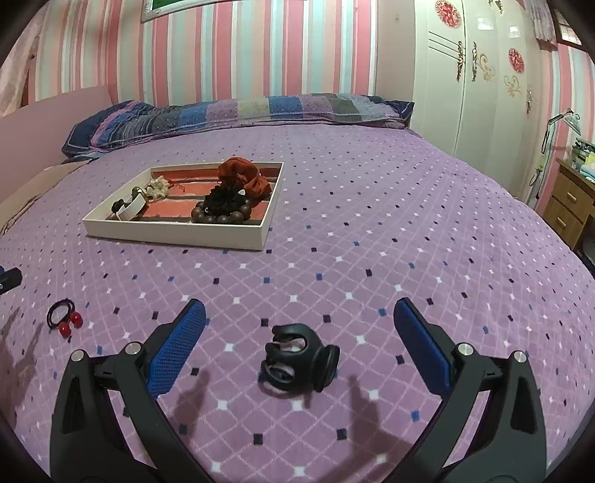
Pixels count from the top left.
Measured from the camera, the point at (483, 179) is 53.7 cm away.
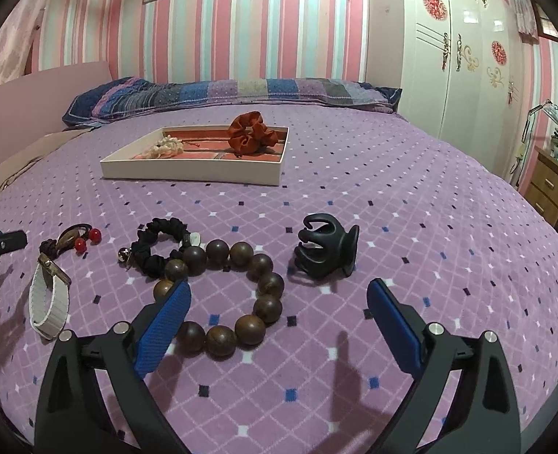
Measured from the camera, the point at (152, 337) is 6.9 cm away.
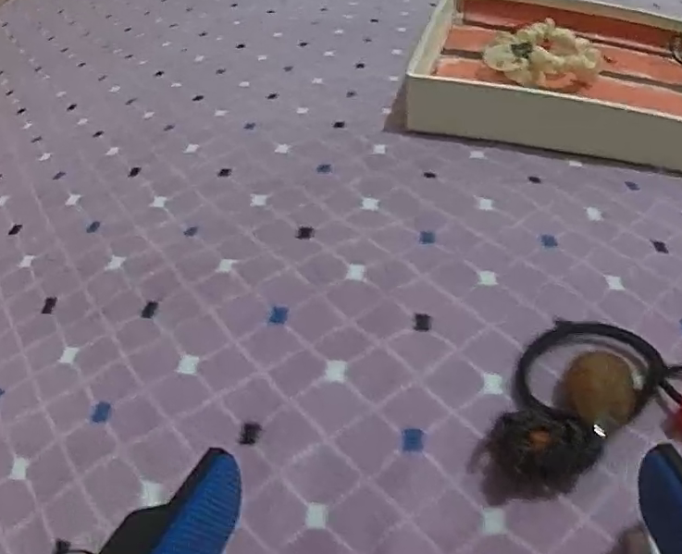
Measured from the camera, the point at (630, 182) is 26.8 cm away.
